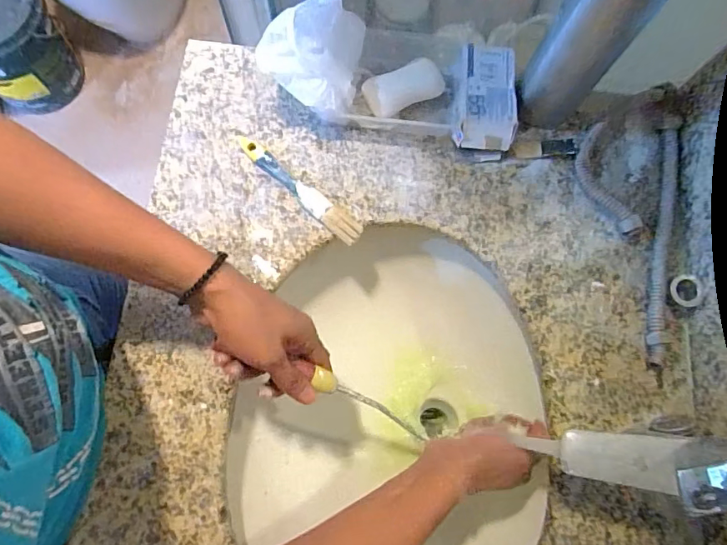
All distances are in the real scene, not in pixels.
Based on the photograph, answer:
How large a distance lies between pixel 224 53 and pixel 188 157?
5.57 inches

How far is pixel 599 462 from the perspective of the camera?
1.214 ft

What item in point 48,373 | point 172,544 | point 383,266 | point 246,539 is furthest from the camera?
point 383,266

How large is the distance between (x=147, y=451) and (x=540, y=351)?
0.41 m

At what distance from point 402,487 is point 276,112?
42.4 centimetres

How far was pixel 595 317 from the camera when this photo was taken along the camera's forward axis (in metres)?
0.51

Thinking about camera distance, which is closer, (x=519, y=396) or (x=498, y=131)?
(x=498, y=131)

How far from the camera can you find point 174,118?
550 millimetres

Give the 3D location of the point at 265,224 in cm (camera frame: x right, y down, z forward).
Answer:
(-10.8, -5.3, 52.2)

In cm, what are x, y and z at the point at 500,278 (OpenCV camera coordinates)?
(15.0, 0.7, 52.1)

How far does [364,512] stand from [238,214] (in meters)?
0.32

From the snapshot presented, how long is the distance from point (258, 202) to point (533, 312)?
321 millimetres

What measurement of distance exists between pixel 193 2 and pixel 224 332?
4.794 feet

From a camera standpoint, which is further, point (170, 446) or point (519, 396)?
point (519, 396)

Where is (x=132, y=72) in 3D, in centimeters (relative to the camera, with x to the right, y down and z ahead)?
(-76.1, -66.2, 156.9)

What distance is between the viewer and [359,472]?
587 millimetres

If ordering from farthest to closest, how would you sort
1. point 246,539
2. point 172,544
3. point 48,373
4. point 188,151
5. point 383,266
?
1. point 383,266
2. point 188,151
3. point 246,539
4. point 172,544
5. point 48,373

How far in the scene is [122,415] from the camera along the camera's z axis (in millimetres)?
468

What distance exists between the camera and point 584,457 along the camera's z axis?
1.231 ft

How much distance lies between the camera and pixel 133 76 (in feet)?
5.11

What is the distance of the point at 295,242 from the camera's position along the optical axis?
1.700 ft

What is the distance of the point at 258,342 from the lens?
1.267ft

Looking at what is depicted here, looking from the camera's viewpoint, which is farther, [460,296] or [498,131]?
[460,296]
